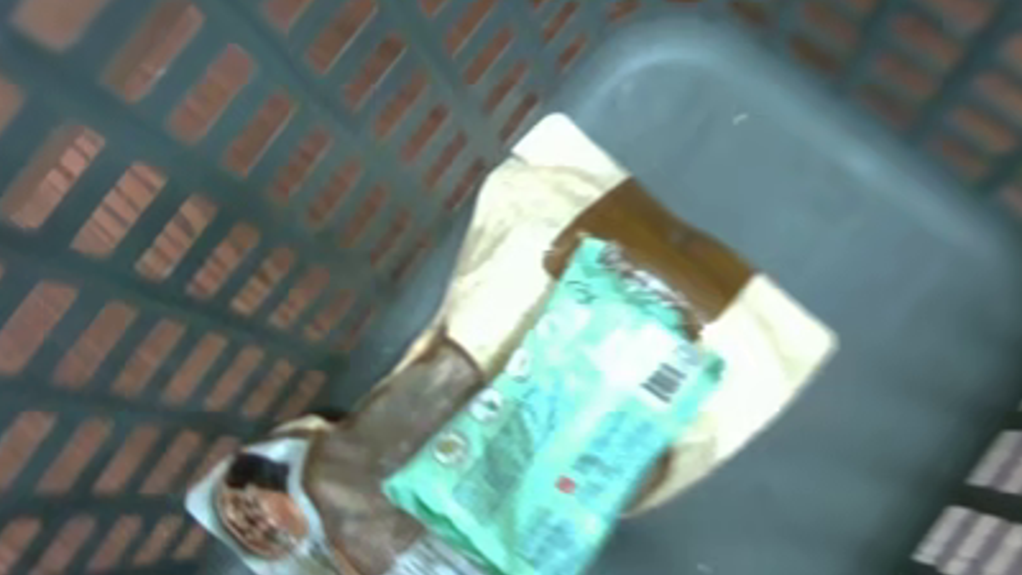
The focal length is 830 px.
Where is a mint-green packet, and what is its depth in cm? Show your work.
Position in the image: (517, 484)
Opposite edges: (463, 554), (671, 299)
Size in pixels = √((671 - 463)² + (554 - 299)²) = 329 px
Actual size ≈ 12.4 cm
Distance = focal length × actual size / size in pixels = 830 × 12.4 / 329 = 31.3 cm
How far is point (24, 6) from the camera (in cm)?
15.4
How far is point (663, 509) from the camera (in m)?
0.344
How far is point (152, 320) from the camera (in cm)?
23.5
